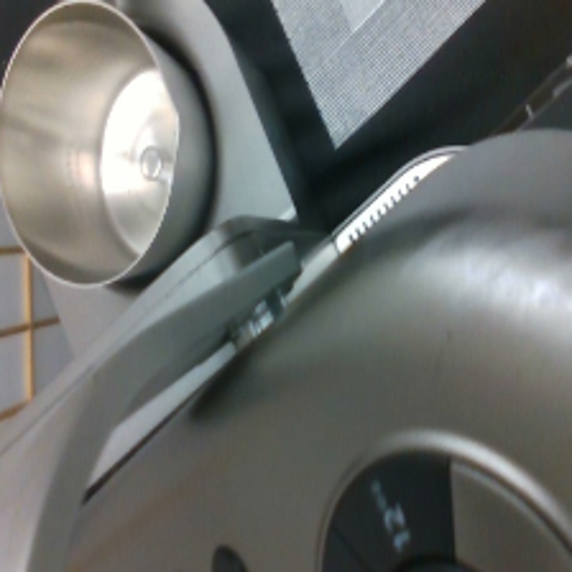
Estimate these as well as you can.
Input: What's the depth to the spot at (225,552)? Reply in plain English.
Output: It's 175 mm away.
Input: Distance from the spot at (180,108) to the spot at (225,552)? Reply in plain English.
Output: About 170 mm apart.
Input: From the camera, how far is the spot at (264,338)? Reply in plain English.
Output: 177 mm or so.
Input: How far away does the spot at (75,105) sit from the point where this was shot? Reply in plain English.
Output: The camera is 348 mm from the spot at (75,105).
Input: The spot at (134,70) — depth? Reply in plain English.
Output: About 362 mm from the camera.
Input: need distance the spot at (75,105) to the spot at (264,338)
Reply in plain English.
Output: Just about 218 mm.
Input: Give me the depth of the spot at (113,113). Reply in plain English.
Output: 371 mm or so.
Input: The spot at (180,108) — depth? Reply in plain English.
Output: Close to 302 mm.
